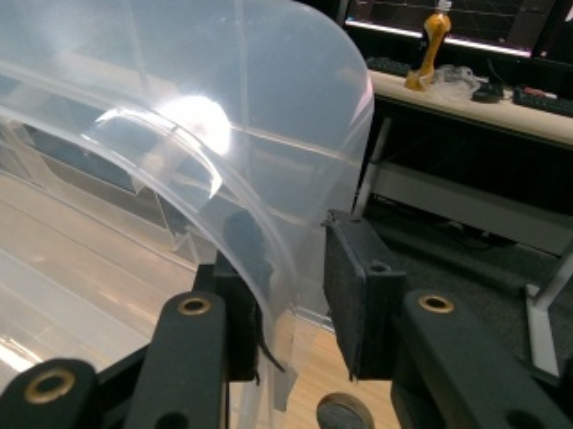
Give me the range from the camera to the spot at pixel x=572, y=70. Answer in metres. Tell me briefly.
1.18m.
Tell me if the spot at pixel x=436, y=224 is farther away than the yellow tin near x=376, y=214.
I can't find the yellow tin in this picture.
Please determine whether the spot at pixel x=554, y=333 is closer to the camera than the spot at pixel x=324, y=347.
no
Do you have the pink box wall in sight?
no
